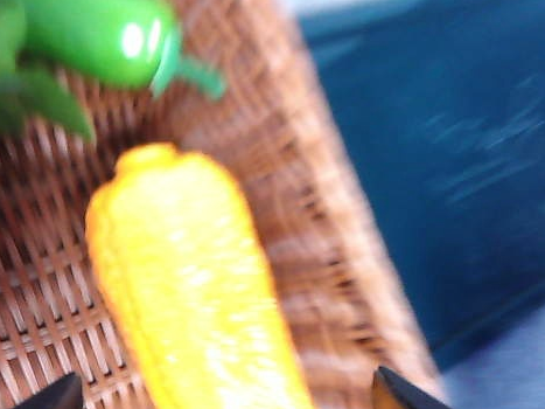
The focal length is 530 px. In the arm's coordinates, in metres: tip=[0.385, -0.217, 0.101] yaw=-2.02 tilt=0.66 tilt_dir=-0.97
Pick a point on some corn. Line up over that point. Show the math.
Corn: pixel (208, 374)
Going straight down, the gripper lands at: (203, 381)
Gap right in the image ≈ 0.001 m
Gap up in the image ≈ 0.002 m
Image right, in the arm's axes = (cos(yaw), sin(yaw)) = (cos(-2.02), sin(-2.02)) = (-0.434, -0.901)
Image up, in the arm's axes = (-sin(yaw), cos(yaw)) = (0.901, -0.434)
Move = gap right × image right + gap up × image up = 0.001 × (-0.434, -0.901) + 0.002 × (0.901, -0.434) = (0.001, -0.002) m
New position = tip + move = (0.385, -0.217) + (0.001, -0.002) = (0.386, -0.219) m
Distance to move = √(0.001² + (-0.002)²) = 0.002 m
Lined up before the move (within 0.02 m)? 0.002 < 0.02, so yes
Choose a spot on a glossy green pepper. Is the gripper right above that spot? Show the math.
Glossy green pepper: pixel (86, 22)
Going straight down, the gripper lands at: (203, 381)
Gap right in the image ≈ -0.035 m
Gap up in the image ≈ 0.101 m
Image right, in the arm's axes = (cos(yaw), sin(yaw)) = (cos(-2.02), sin(-2.02)) = (-0.434, -0.901)
Image up, in the arm's axes = (-sin(yaw), cos(yaw)) = (0.901, -0.434)
Move = gap right × image right + gap up × image up = -0.035 × (-0.434, -0.901) + 0.101 × (0.901, -0.434) = (0.106, -0.012) m
New position = tip + move = (0.385, -0.217) + (0.106, -0.012) = (0.491, -0.229) m
Distance to move = √(0.106² + (-0.012)²) = 0.107 m
Lined up (within 0.02 m)? 0.107 ≥ 0.02, so no
